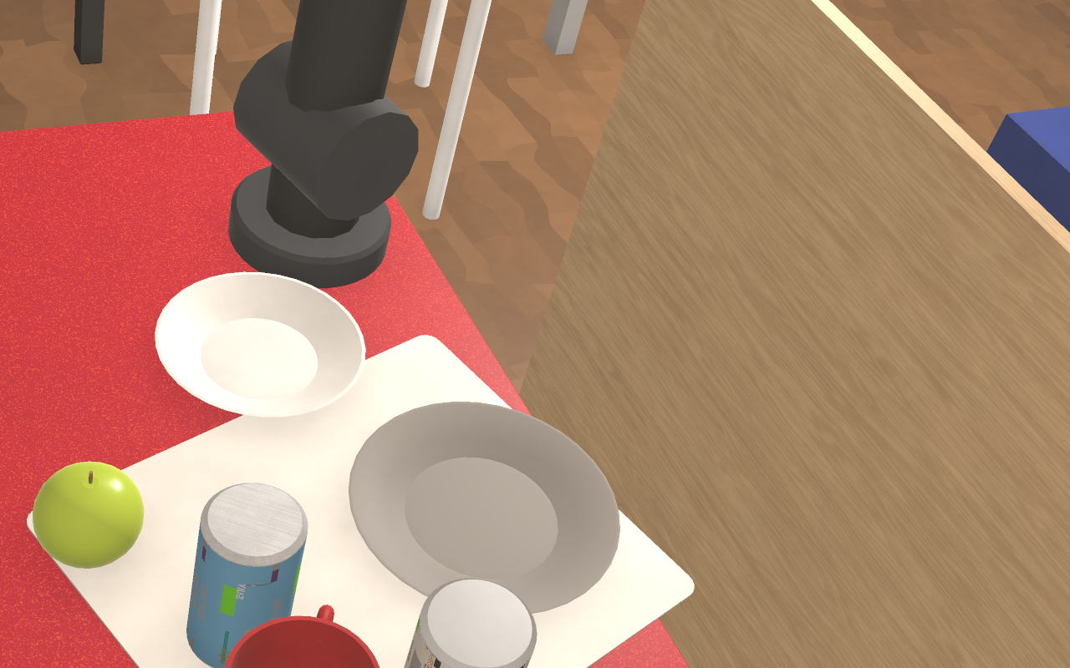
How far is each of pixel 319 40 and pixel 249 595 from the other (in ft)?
1.477

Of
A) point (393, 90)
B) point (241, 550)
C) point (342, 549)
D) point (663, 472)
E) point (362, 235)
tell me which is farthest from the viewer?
point (393, 90)

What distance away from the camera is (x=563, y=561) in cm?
109.8

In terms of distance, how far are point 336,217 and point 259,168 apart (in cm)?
18.3

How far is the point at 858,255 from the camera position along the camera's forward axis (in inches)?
53.56

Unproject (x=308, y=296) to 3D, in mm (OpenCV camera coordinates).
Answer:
(-188, -32, 1230)

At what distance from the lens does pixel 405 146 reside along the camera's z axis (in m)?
1.228

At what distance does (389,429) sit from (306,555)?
0.421ft

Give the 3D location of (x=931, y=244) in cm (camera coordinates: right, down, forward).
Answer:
(34.2, -7.8, 127.7)

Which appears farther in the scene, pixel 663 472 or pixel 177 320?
pixel 663 472

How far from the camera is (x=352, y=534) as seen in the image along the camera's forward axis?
3.548 ft

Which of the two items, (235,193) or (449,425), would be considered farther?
(235,193)

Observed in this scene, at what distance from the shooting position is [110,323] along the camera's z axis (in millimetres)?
1183

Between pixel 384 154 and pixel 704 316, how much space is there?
19.67 inches

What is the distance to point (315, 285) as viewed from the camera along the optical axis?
1262mm

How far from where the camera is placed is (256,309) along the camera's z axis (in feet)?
4.003

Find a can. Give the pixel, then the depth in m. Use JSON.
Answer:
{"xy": [243, 566], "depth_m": 0.895}

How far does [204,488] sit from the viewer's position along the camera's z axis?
108.1cm
